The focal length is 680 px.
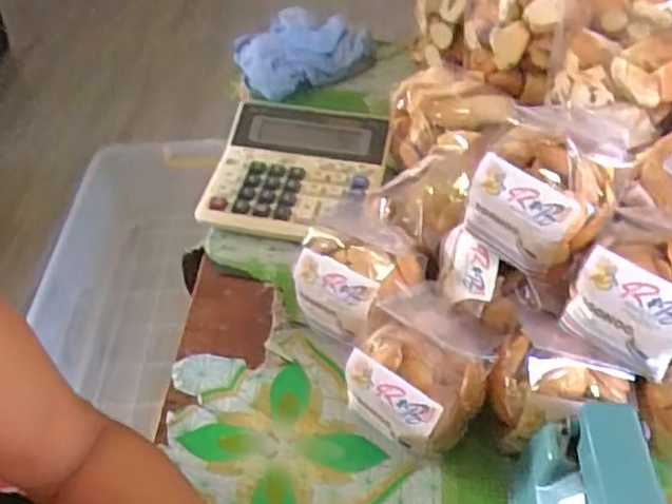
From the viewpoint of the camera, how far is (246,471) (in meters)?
0.469

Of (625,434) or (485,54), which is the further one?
(485,54)

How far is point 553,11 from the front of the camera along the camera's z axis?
0.637 m

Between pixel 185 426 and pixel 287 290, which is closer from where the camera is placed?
pixel 185 426

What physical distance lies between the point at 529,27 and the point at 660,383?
0.367 metres

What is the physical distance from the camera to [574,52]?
0.619 meters

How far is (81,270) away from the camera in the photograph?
4.642ft

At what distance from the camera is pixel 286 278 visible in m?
0.596

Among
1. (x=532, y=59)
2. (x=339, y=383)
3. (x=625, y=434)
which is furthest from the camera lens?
(x=532, y=59)

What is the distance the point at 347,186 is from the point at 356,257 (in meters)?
0.154

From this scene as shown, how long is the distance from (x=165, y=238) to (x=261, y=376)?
1016 millimetres

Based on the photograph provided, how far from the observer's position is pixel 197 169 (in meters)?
1.430

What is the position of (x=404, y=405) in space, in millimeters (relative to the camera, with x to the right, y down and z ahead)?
(44, 98, 438)

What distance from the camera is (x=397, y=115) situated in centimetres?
68.3

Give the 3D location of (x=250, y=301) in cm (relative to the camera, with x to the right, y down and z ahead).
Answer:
(-7.3, 4.2, 58.1)

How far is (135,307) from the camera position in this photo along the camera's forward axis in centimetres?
136.5

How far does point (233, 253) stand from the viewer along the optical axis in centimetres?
62.3

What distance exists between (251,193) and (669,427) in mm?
399

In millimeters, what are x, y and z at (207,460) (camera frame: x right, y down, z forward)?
(-90, 146, 479)

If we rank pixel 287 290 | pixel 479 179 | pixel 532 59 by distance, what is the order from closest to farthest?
pixel 479 179, pixel 287 290, pixel 532 59

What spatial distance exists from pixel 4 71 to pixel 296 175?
195.9 cm

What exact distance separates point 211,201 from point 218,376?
181mm

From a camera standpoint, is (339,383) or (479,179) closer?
(479,179)
